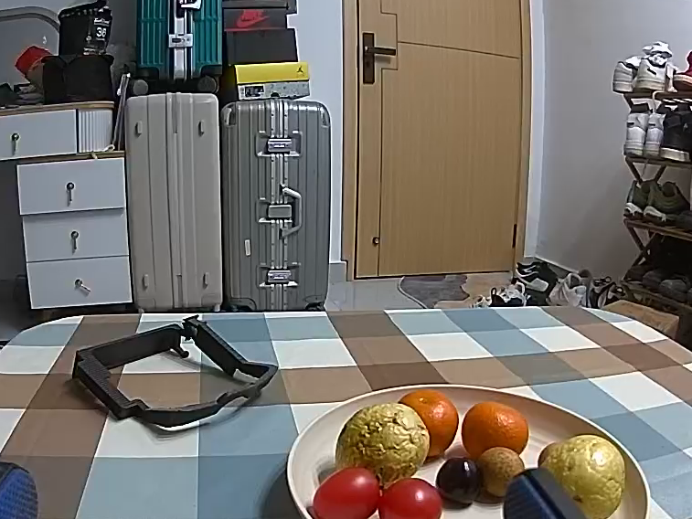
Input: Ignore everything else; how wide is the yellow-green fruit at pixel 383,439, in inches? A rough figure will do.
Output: 2 in
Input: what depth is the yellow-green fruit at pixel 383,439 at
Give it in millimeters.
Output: 319 mm
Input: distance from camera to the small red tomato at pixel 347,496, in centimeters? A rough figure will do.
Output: 30 cm
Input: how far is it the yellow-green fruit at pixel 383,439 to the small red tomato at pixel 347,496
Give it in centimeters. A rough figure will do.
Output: 4 cm
